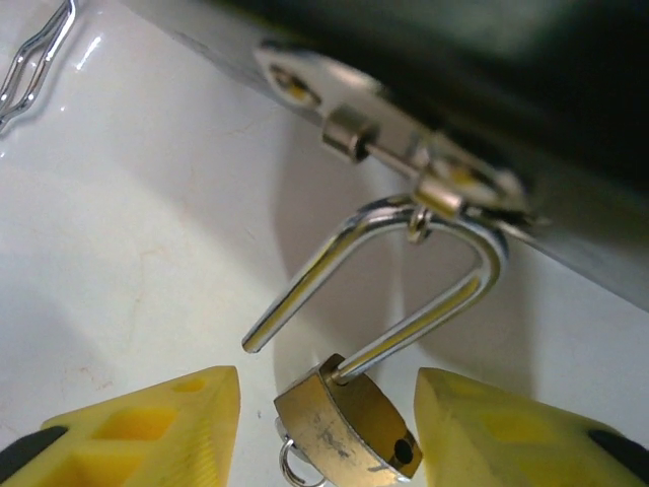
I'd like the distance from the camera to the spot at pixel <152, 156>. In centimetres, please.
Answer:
16.1 centimetres
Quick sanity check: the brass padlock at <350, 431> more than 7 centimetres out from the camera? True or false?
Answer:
True
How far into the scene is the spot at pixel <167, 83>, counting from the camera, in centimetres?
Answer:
16.1 centimetres
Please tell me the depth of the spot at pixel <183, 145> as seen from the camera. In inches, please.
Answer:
6.0 inches
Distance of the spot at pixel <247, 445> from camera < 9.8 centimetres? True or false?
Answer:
False
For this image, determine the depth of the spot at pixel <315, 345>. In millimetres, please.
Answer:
116 millimetres
